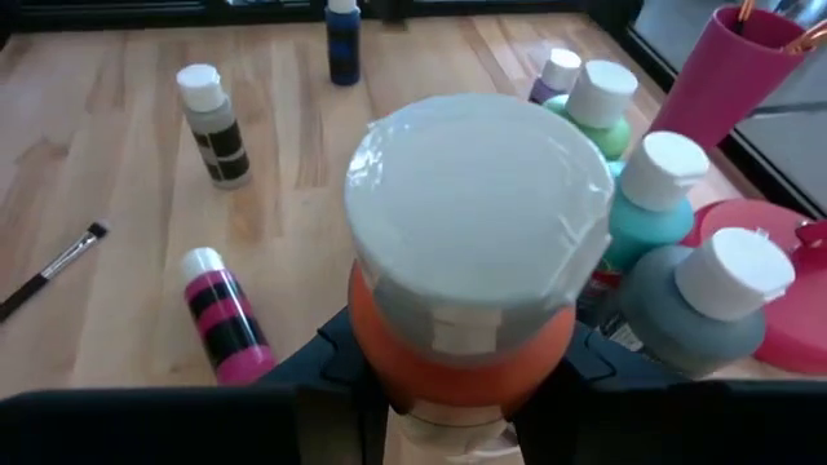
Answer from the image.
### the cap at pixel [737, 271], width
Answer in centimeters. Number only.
3.4

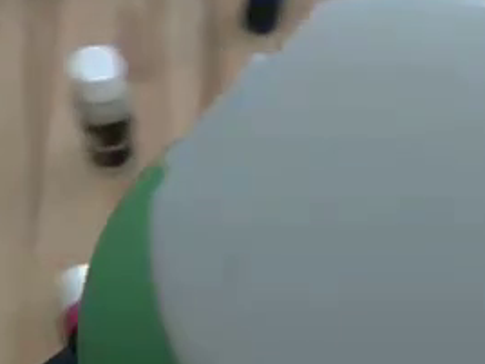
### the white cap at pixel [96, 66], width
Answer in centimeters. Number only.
2.8

